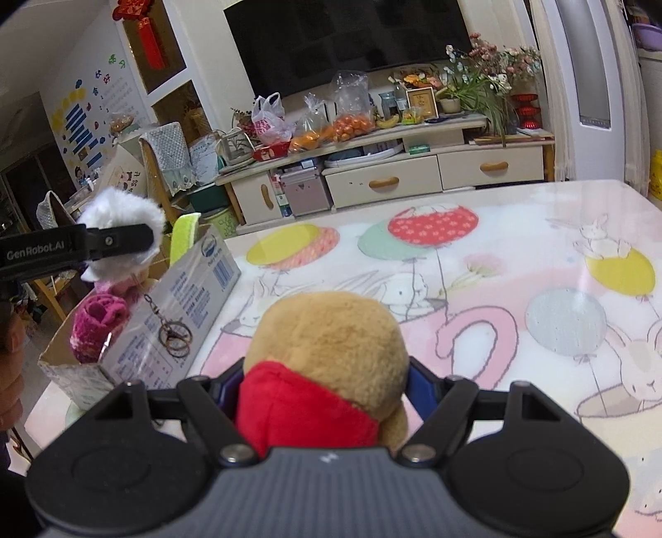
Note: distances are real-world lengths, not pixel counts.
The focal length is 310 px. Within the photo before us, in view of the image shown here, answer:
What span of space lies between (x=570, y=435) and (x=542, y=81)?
1.656 meters

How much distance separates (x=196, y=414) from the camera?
0.229 ft

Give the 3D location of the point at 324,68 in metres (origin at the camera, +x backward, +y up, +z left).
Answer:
(-1.208, 1.066, 0.035)

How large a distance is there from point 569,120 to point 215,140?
1808mm

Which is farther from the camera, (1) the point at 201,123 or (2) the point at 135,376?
(1) the point at 201,123

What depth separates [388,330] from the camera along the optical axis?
10.7cm

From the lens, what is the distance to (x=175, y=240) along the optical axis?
0.390 m

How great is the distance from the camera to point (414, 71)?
3.893 feet

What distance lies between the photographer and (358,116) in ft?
3.888

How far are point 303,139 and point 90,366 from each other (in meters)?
1.262

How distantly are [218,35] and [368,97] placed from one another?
0.937 m

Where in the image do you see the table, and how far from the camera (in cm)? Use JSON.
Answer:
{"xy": [497, 290], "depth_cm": 28.5}

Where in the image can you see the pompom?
(121, 205)

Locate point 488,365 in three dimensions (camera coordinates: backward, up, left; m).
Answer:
(-0.223, -0.061, -0.127)

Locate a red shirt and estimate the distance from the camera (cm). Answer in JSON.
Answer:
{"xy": [296, 410], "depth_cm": 8.3}

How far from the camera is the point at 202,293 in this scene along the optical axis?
0.371 meters

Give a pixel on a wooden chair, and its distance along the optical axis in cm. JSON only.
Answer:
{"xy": [152, 167], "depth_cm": 130.6}

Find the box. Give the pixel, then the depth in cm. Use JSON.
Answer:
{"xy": [182, 298], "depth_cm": 33.4}

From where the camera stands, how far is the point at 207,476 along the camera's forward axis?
0.047 meters

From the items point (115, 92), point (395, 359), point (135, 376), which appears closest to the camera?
point (395, 359)

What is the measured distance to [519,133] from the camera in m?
1.079

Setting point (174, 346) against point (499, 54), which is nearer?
point (174, 346)
